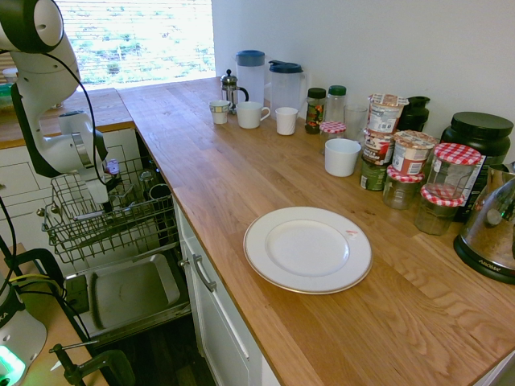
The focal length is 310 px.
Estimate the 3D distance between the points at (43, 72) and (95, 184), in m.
0.359
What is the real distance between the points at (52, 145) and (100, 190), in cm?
18.1
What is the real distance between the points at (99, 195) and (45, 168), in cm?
16.3
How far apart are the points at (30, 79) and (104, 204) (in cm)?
48.6
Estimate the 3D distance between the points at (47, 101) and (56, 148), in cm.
15.0
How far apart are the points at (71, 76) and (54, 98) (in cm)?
6.0
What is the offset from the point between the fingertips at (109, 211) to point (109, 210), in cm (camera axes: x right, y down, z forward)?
0.8, -0.3, -1.0
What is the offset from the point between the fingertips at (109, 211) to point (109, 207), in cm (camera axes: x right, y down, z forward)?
0.9, -1.2, -1.8
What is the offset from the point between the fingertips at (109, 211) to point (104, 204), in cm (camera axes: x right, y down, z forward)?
0.1, -2.3, -3.5
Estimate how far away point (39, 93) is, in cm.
64.5
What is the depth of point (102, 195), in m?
0.916
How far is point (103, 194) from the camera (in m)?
0.916
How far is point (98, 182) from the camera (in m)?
0.902
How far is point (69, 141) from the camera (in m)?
0.795
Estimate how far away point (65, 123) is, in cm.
83.6
